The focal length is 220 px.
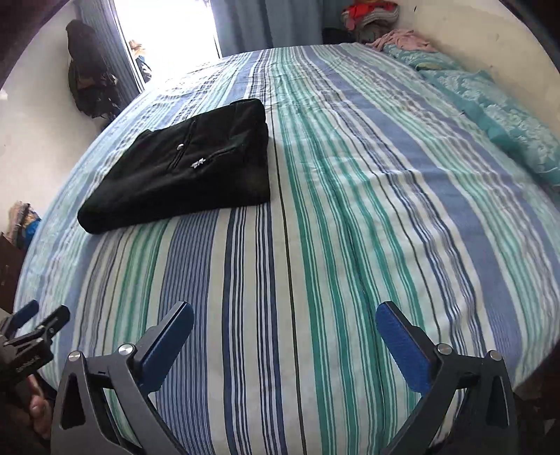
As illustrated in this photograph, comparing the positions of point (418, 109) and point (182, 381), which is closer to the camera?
point (182, 381)

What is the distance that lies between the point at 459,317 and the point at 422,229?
10.6 centimetres

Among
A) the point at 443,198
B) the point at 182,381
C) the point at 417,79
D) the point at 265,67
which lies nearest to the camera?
the point at 182,381

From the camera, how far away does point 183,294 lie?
19.6cm

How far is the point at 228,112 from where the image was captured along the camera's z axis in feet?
0.92

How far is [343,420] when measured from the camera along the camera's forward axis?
0.12m

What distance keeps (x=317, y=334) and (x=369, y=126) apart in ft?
1.23

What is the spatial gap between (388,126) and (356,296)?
35.5cm

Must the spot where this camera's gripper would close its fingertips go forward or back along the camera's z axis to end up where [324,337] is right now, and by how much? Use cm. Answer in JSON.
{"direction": "forward", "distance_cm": 3.4}

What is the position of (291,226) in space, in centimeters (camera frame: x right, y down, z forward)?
(0.9, -1.5, 22.6)

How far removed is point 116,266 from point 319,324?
25.8cm

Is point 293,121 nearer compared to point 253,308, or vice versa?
point 253,308

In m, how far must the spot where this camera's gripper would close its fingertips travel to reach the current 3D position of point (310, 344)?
0.06

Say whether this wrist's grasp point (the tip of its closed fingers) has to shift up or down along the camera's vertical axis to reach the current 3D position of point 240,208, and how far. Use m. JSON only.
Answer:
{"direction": "up", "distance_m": 0.074}

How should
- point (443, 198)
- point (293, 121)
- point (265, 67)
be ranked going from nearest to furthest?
point (443, 198)
point (293, 121)
point (265, 67)

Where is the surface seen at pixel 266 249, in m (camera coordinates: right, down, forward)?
(-0.015, 0.008, 0.214)

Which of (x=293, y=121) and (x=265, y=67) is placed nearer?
(x=293, y=121)

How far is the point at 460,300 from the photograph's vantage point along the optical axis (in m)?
0.15

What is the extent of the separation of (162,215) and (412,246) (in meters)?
0.30

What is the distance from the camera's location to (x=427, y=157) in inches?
11.16

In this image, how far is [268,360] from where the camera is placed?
0.16 meters

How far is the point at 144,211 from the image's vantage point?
23.8 centimetres

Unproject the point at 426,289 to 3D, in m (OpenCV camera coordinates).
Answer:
(0.137, 0.046, 0.168)

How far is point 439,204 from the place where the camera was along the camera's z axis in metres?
0.22

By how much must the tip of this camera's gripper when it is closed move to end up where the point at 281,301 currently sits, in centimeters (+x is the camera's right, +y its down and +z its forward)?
(-0.2, 1.7, 5.5)

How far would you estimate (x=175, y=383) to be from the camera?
0.15 m

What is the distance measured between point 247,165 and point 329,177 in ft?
0.35
